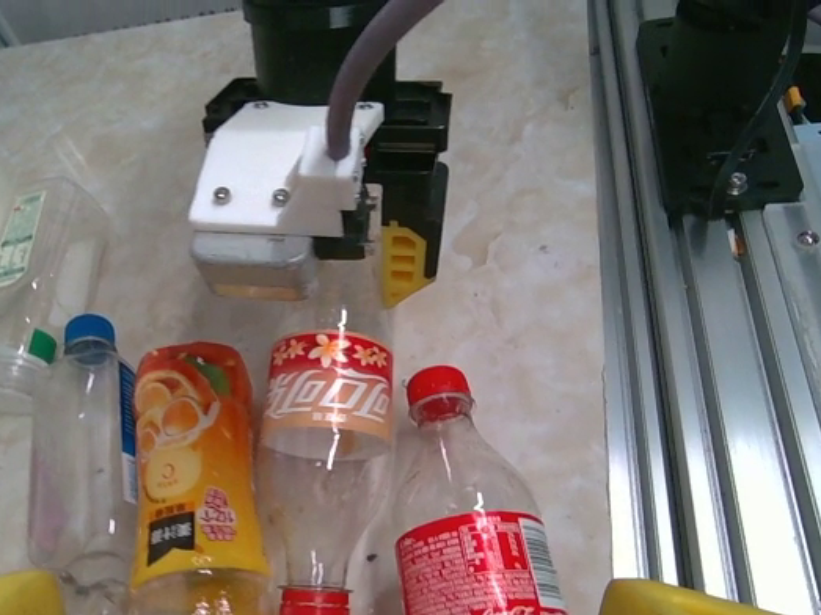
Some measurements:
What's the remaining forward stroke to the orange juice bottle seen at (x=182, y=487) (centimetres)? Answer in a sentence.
The orange juice bottle seen at (x=182, y=487) is 15.4cm ahead.

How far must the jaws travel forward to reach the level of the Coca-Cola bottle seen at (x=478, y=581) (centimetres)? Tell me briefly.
The Coca-Cola bottle seen at (x=478, y=581): 9.7cm.

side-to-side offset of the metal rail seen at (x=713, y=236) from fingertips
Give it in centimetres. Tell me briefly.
About 22.0cm to the right, I think.

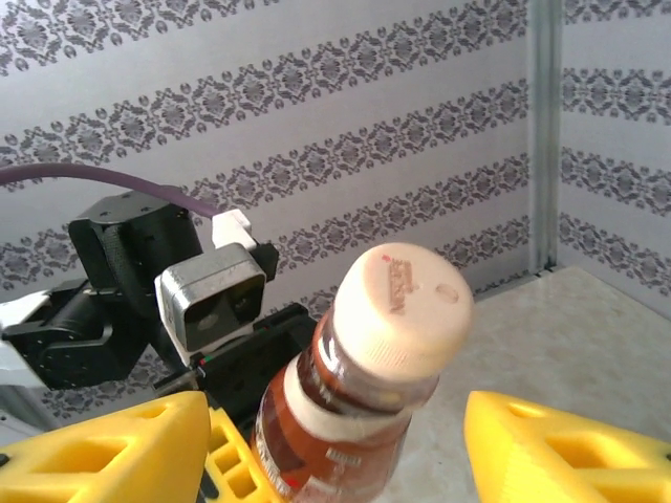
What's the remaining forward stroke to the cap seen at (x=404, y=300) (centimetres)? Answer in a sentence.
The cap seen at (x=404, y=300) is 1.2cm ahead.

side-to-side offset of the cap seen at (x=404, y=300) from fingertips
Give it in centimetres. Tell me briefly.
About 1.5cm to the right, I think.

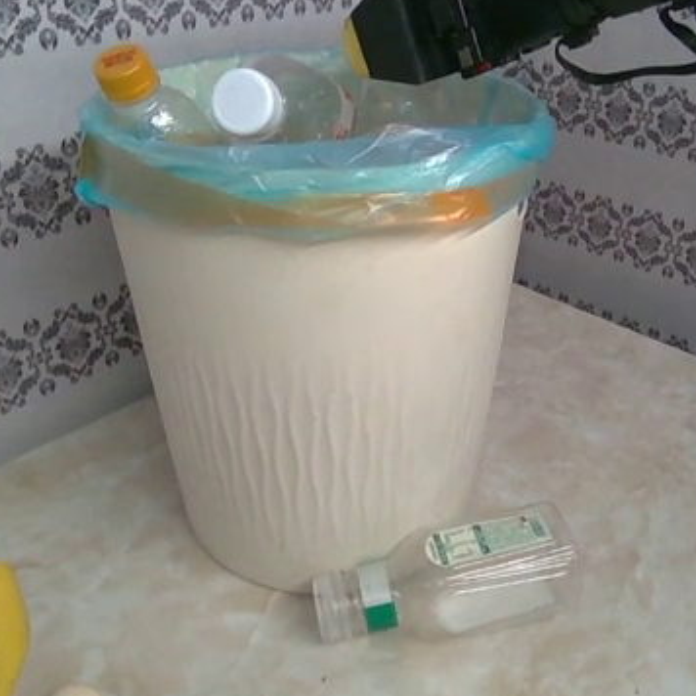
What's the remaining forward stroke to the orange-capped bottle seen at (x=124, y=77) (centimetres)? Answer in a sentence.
The orange-capped bottle seen at (x=124, y=77) is 34.5cm ahead.

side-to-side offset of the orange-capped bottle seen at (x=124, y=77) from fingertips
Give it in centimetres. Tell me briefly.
About 14.8cm to the left, I think.

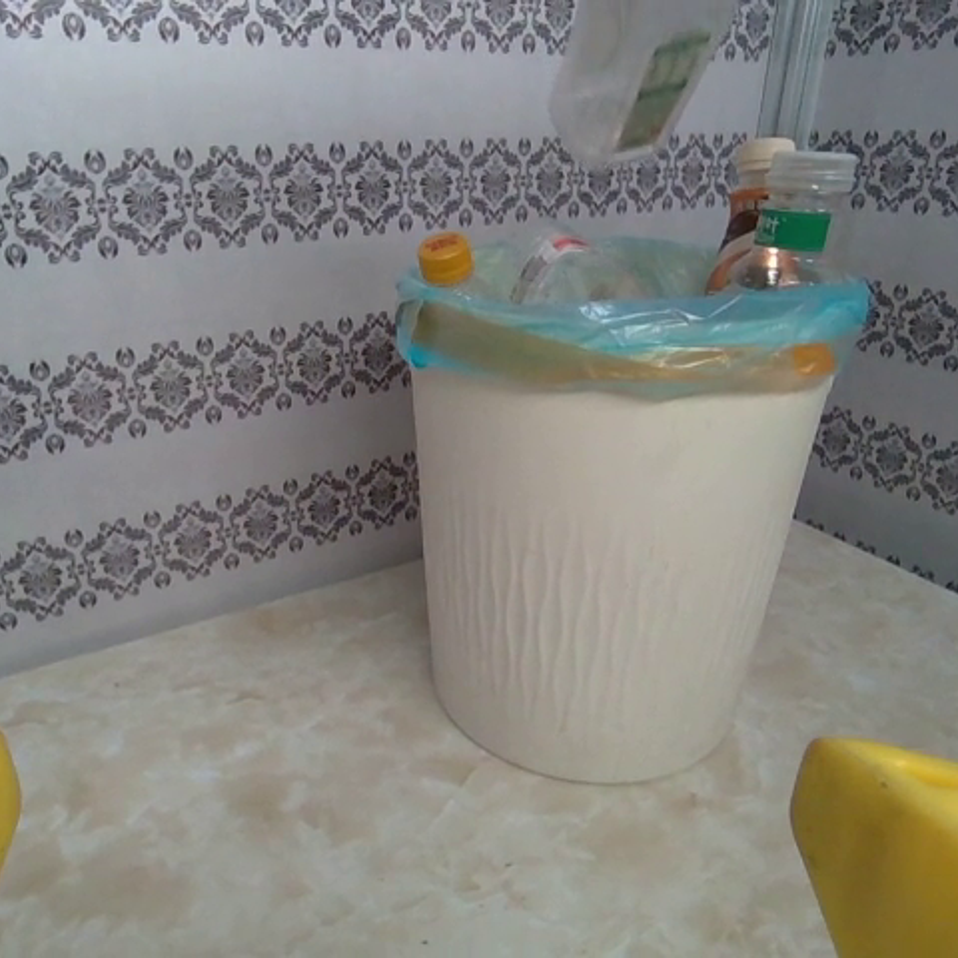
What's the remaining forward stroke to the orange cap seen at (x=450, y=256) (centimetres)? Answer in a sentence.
The orange cap seen at (x=450, y=256) is 38.8cm ahead.

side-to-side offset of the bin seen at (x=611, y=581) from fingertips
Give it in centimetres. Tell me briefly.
About 11.2cm to the right, I think.

